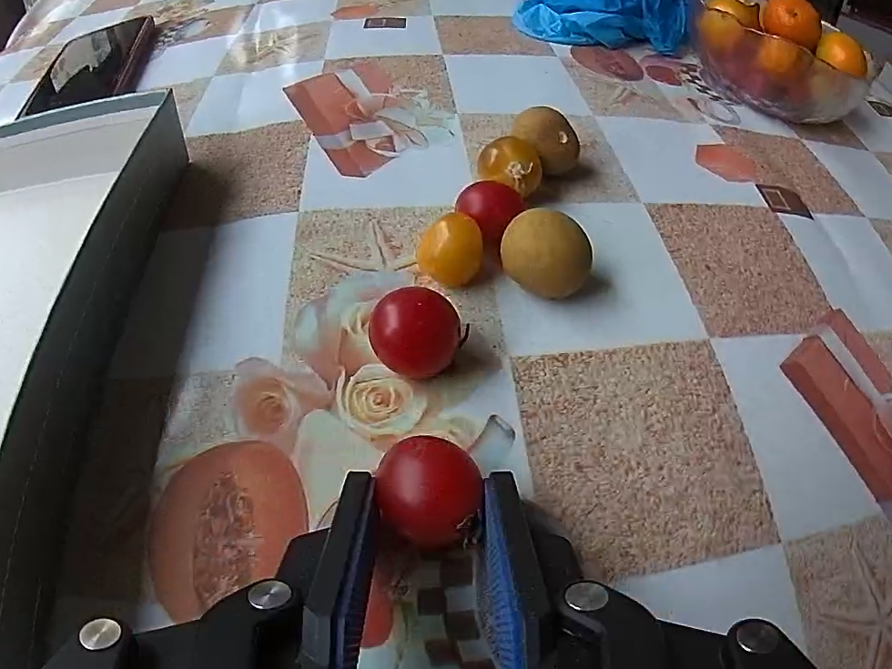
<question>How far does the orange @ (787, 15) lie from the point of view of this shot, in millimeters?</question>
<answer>About 244 mm.</answer>
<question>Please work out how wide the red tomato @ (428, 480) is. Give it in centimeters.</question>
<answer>About 2.3 cm.</answer>
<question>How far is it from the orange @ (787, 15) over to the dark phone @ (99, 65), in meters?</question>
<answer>About 0.427 m.</answer>
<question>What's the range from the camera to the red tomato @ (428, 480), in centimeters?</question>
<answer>About 11.4 cm.</answer>
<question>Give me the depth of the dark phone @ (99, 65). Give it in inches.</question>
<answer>About 11.0 in.</answer>
